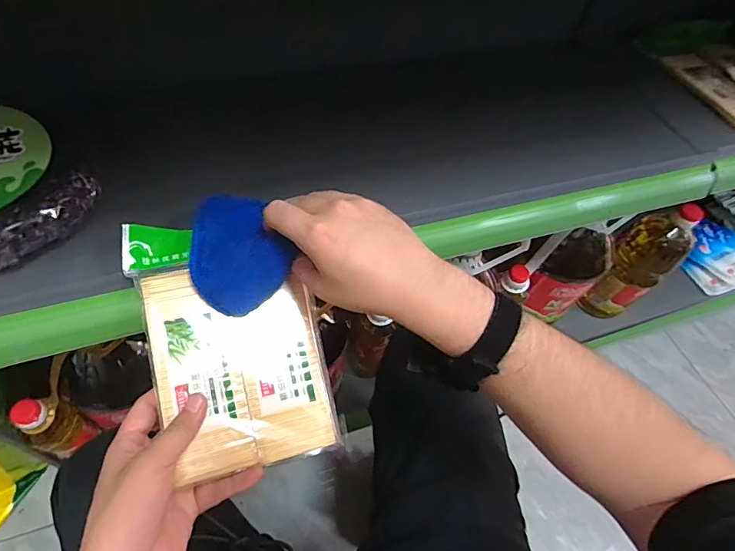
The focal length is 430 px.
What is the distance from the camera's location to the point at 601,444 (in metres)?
0.29

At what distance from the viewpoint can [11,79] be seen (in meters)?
0.48

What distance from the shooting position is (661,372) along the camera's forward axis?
107.2cm

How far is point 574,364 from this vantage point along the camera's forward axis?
30.0cm

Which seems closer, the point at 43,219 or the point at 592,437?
the point at 592,437

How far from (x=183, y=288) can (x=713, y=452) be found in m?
0.39

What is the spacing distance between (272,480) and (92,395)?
0.42 meters

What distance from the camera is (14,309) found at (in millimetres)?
349

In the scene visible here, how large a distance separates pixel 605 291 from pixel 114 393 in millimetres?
862

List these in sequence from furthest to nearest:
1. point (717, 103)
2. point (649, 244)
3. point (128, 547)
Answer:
1. point (649, 244)
2. point (717, 103)
3. point (128, 547)

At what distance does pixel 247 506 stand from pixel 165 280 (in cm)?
62.4

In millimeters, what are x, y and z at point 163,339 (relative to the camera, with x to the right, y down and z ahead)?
(-163, 51, 333)

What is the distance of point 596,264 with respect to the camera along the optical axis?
0.71 metres

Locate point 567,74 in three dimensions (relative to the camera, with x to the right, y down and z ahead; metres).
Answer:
(0.324, -0.329, 0.741)

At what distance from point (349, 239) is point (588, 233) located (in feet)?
1.70

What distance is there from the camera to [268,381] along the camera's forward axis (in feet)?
1.16

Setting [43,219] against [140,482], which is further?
[43,219]

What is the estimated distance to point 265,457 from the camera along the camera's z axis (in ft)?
1.12

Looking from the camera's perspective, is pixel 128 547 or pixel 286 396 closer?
pixel 128 547

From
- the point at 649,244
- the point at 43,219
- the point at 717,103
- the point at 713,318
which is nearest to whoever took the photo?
the point at 43,219

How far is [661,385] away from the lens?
105.8 centimetres

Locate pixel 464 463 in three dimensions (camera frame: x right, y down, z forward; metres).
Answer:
(0.102, 0.202, 0.475)

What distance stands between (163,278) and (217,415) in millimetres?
120
